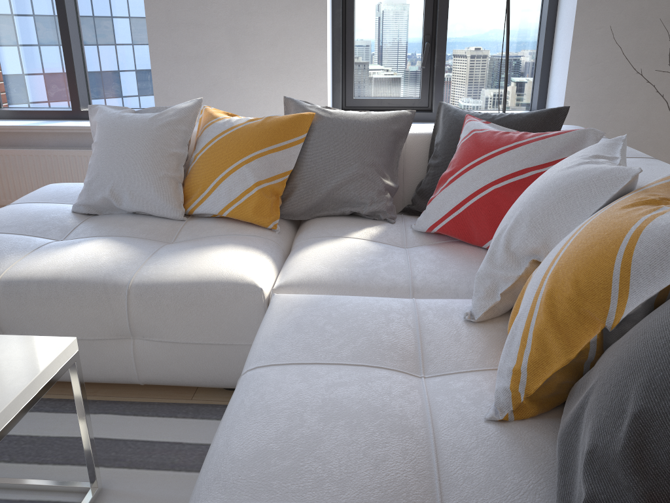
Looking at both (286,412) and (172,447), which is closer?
(286,412)

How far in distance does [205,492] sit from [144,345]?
3.01 feet

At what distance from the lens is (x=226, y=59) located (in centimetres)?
323

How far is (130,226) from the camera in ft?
7.09

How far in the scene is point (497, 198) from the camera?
1839mm

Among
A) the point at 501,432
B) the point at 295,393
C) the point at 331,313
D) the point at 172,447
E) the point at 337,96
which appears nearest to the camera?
the point at 501,432

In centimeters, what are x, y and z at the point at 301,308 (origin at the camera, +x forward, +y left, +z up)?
(150, 9, -15)

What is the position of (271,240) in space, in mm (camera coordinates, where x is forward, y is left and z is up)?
(2051, 226, 38)

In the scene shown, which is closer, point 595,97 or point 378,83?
point 595,97

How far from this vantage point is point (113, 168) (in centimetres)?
224

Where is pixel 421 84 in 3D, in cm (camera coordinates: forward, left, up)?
(361, -54, 104)

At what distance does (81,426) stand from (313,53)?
7.86ft

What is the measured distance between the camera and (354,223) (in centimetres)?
216

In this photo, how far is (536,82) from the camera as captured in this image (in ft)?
11.7

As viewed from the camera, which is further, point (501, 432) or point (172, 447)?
point (172, 447)

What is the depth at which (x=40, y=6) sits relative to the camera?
365 centimetres

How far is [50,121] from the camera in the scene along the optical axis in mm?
3675

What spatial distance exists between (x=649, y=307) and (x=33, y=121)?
3.78m

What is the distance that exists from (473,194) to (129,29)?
2.76m

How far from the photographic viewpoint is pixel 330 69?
11.1ft

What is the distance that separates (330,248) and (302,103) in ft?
2.42

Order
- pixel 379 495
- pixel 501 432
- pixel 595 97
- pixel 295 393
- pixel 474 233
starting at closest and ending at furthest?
pixel 379 495
pixel 501 432
pixel 295 393
pixel 474 233
pixel 595 97

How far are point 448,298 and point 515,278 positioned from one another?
33 centimetres
